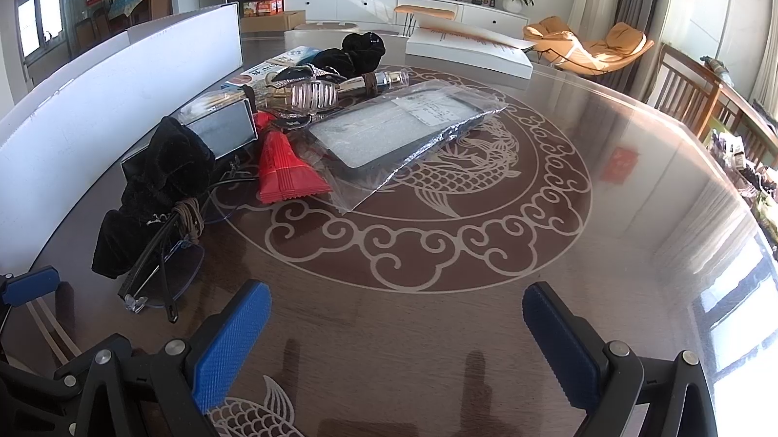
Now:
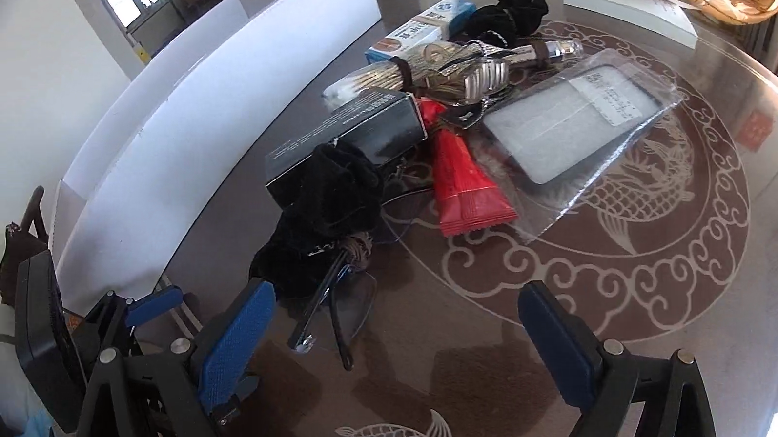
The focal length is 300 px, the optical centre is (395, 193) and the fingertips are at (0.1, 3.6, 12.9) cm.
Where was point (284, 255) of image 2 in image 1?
[126, 219]
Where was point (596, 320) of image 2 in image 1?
[426, 273]
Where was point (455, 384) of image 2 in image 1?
[285, 345]
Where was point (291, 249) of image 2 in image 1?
[133, 216]
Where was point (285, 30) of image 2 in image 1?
[157, 59]
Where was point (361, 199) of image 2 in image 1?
[191, 154]
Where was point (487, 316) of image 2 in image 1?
[309, 277]
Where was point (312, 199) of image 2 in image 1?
[153, 162]
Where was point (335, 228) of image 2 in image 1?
[168, 187]
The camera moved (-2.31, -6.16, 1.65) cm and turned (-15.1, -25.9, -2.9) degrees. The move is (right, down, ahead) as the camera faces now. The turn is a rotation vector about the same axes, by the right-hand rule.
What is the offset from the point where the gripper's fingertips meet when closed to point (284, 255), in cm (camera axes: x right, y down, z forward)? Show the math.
Match in image 1: (126, 219)
Lens distortion: noticeable, but triangulation still works here
Corrected for the turn = (126, 219) rotated by (15.1, 25.9, 2.9) degrees = (308, 133)
Shift in y = 133 − 255 = -122 px
Pixels from centre = 133 − 193 = -60 px
Depth = (focal length × move down − pixels from centre × move ahead) / shift = (300 × (-6.16) − (-60) × 1.65) / (-122) = (-1848 − (-99)) / (-122) = -1749 / (-122) = 14.3 cm
Right of the camera ≈ -5.6 cm
Down from the camera ≈ 3.2 cm
From the fingertips = (right, down, depth) − fingertips = (-5.6, 3.2, 14.3) − (0.1, 3.6, 12.9) = (-5.7, -0.4, 1.4) cm
Would the fingertips close on that exact spot? no
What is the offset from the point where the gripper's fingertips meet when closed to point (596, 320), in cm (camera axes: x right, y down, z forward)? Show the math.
Match in image 1: (426, 273)
Lens distortion: too large to triangulate
Depth ≈ 12.1 cm
Right of the camera ≈ 10.6 cm
Down from the camera ≈ 6.7 cm
From the fingertips = (right, down, depth) − fingertips = (10.6, 6.7, 12.1) − (0.1, 3.6, 12.9) = (10.5, 3.1, -0.8) cm
Would the fingertips close on that exact spot? no
